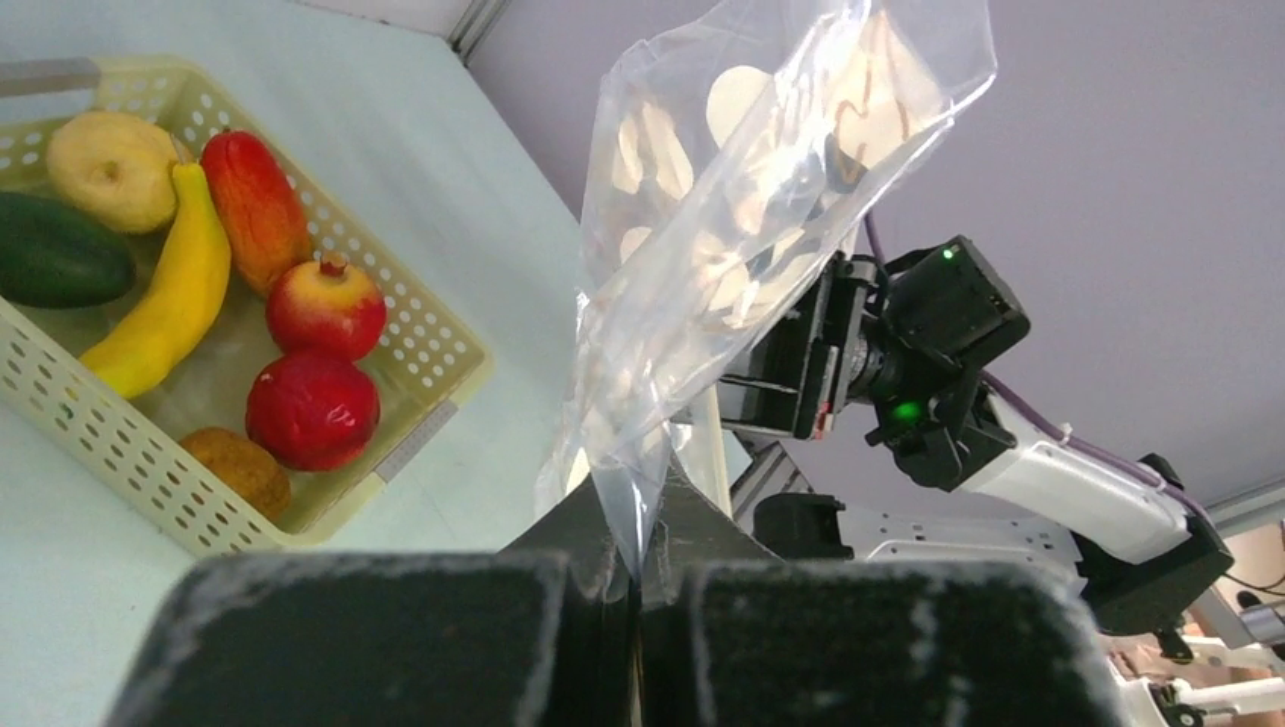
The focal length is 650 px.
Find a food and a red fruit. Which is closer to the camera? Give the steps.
Food: at (261, 211), depth: about 42.0 cm
Red fruit: at (314, 397), depth: about 37.3 cm
Depths: 37.3 < 42.0
Closer to the camera: red fruit
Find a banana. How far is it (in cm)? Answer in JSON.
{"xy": [162, 329], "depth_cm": 36.3}
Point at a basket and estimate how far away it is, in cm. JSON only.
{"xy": [426, 367], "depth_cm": 49.2}
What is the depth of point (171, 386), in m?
0.385
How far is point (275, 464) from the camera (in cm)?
35.0
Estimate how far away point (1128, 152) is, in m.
0.628
